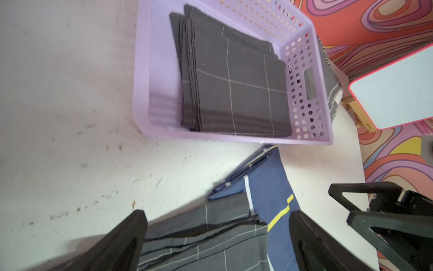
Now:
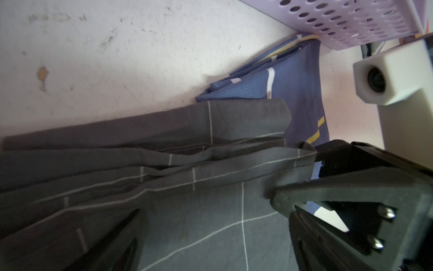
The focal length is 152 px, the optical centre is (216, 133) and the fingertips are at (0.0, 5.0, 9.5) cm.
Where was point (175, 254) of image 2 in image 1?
out of view
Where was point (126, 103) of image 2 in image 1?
[164, 210]
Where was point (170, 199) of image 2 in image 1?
[185, 267]
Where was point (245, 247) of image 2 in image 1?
out of view
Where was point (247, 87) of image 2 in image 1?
[232, 189]
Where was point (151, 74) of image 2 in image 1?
[176, 192]
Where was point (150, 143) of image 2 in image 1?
[174, 231]
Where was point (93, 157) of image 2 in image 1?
[150, 243]
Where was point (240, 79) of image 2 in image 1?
[230, 183]
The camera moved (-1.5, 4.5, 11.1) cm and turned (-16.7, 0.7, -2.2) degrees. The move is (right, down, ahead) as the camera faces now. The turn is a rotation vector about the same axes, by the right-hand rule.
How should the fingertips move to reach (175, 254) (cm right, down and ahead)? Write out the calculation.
Same point in image 1: out of view, so can't triangulate
Depth ≈ 10.7 cm
Right of the camera ≈ -2.9 cm
Down from the camera ≈ 8.0 cm
Offset = (right, down, depth) − fingertips = (-2.9, 8.0, 10.7) − (0.0, 5.0, 9.5) = (-2.9, 3.0, 1.2) cm
Between the fingers? no
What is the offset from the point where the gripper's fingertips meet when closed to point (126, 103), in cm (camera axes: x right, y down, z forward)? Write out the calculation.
Same point in image 1: (164, 210)
Lens distortion: small, but non-square pixels can throw off triangulation
Depth ≈ 9.1 cm
Right of the camera = (x − centre x) × depth ÷ focal length = (126 − 216) × 9.1 ÷ 152 = -5.4 cm
Down from the camera = (y − centre y) × depth ÷ focal length = (103 − 133) × 9.1 ÷ 152 = -1.8 cm
Offset = (right, down, depth) − fingertips = (-5.4, -1.8, 9.1) − (0.0, 5.0, 9.5) = (-5.4, -6.8, -0.4) cm
Between the fingers? no
